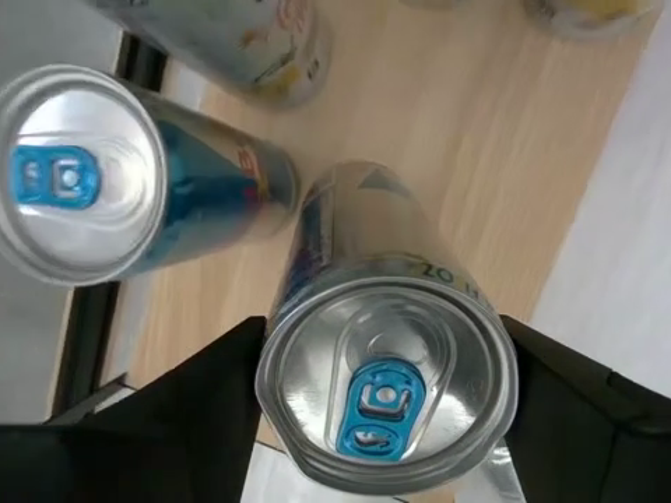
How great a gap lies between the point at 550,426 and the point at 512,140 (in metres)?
0.168

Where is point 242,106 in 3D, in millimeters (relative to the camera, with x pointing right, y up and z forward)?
(-47, 74, 229)

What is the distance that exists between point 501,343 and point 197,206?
8.0 centimetres

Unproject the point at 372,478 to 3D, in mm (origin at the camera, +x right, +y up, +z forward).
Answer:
(7, -46, 91)

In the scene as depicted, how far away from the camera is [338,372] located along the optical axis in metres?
0.085

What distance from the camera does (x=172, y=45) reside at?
0.423 feet

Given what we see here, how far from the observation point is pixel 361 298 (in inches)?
3.20

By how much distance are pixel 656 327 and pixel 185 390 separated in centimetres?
27.6

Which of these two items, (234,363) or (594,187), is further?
(594,187)

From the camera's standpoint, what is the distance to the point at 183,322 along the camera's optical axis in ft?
0.814

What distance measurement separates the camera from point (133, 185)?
0.104 metres

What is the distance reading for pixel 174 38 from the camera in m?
0.124

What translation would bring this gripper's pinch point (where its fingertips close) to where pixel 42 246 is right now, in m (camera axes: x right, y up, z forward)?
(-0.080, 0.021, 0.000)

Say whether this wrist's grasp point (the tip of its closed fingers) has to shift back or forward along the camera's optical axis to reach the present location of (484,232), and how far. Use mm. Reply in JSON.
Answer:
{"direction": "forward", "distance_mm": 111}

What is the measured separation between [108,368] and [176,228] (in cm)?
23.8

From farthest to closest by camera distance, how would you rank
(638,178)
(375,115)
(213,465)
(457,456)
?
1. (638,178)
2. (375,115)
3. (457,456)
4. (213,465)

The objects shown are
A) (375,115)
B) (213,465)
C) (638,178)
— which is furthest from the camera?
(638,178)

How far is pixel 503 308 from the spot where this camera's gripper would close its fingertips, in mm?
136

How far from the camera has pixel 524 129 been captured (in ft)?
0.695

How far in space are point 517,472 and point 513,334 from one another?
2.6cm

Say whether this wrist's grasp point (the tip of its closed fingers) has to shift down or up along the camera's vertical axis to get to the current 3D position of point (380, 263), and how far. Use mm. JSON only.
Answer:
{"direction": "up", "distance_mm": 18}

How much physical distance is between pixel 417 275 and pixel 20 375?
156.2 cm

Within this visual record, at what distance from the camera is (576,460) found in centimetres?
6.7

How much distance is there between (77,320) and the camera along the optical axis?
0.295m

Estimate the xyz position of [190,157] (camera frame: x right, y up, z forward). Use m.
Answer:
(-0.036, 0.024, 0.113)

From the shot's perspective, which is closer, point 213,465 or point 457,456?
point 213,465
